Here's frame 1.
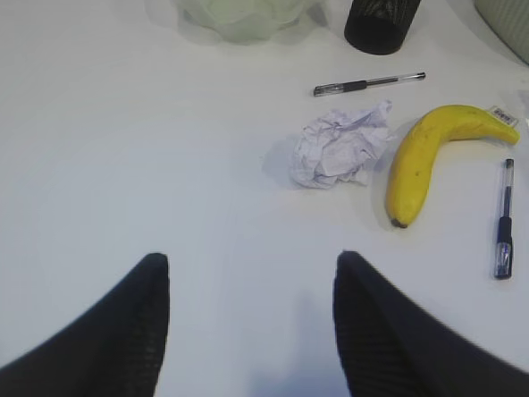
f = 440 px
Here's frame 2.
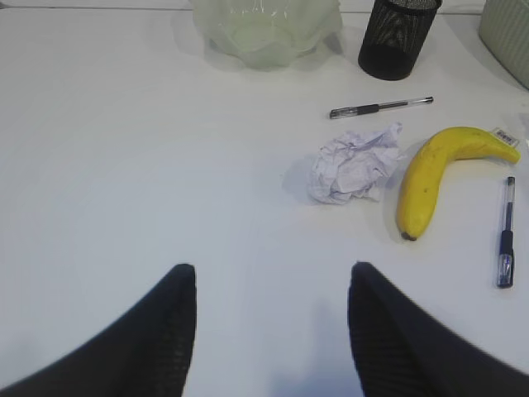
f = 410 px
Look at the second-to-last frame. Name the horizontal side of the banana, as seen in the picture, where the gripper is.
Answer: left
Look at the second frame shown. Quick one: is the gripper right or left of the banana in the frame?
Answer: left
